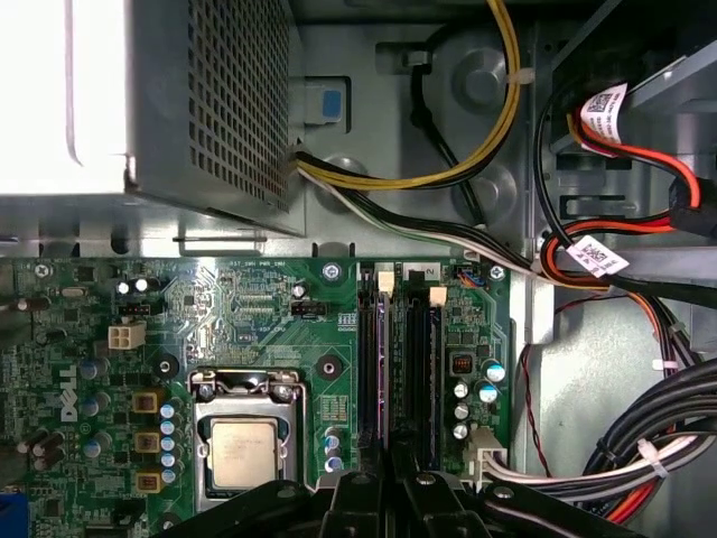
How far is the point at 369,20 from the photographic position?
0.20 metres

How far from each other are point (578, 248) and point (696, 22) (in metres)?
0.06

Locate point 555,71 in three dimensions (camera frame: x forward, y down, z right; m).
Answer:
(0.194, -0.090, 0.087)

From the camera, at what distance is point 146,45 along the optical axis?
0.06 meters

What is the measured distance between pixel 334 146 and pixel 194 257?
82mm

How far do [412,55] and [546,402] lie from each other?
174 millimetres

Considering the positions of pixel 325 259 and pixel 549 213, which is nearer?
pixel 549 213

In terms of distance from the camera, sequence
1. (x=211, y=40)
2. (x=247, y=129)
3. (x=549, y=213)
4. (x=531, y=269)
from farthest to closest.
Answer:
(x=531, y=269)
(x=549, y=213)
(x=247, y=129)
(x=211, y=40)

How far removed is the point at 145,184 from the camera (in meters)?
0.06

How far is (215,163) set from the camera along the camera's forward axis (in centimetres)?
9.0

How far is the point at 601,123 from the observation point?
13.8 centimetres

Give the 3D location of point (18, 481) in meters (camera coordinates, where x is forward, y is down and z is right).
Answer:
(0.205, 0.096, -0.158)

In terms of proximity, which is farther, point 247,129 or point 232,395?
point 232,395

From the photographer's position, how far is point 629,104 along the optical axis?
137mm

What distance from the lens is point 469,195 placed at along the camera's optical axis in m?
0.20

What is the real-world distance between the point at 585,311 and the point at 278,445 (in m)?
0.16

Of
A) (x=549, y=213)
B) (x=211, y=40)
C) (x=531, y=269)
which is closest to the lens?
(x=211, y=40)

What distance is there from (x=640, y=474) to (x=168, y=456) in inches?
7.26

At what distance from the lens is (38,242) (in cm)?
20.7

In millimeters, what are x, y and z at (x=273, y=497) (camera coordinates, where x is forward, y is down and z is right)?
(98, 50, -18)

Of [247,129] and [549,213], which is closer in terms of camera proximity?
[247,129]

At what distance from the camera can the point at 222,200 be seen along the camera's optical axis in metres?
0.09

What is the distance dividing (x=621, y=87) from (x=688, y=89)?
0.055 ft
